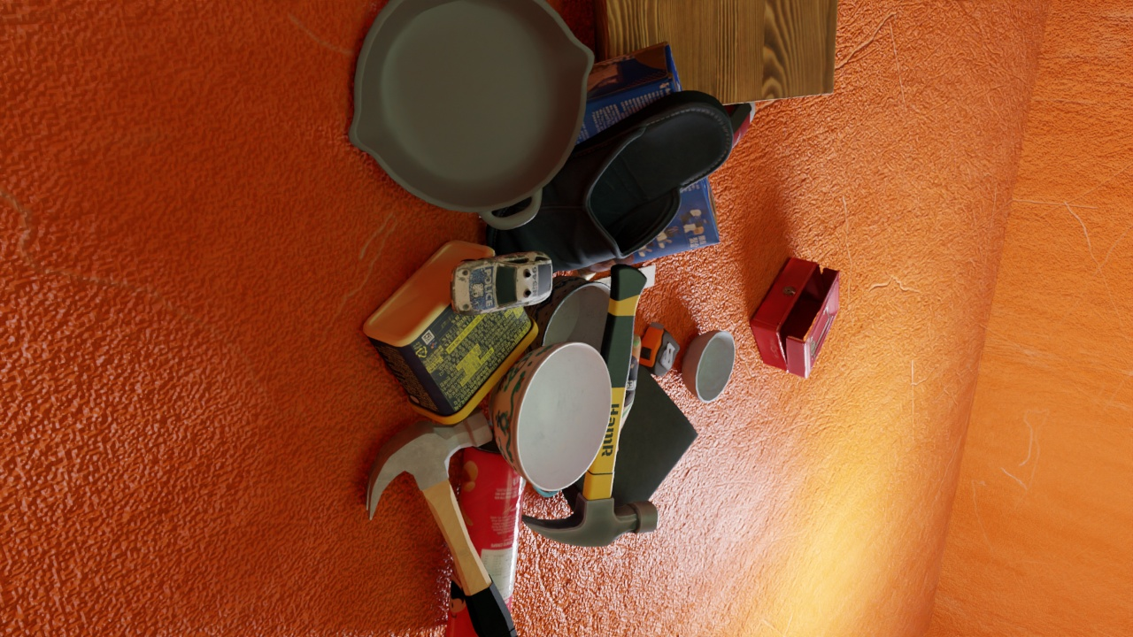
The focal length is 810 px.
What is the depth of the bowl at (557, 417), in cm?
79.4
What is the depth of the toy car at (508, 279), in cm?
70.3
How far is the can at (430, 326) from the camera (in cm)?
74.4
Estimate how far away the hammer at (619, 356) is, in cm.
87.9
